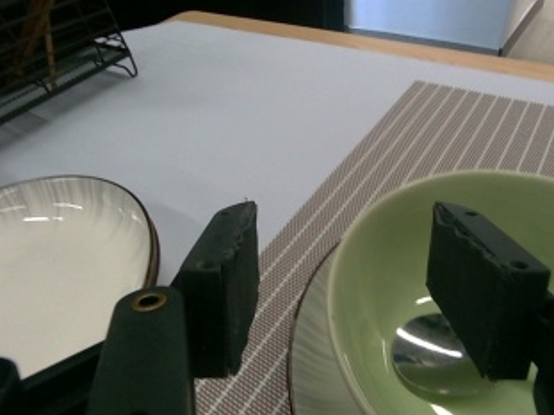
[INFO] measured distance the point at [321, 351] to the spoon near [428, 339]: 1.8 in
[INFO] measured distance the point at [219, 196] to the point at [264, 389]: 5.7 in
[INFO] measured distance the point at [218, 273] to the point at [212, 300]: 0.2 in
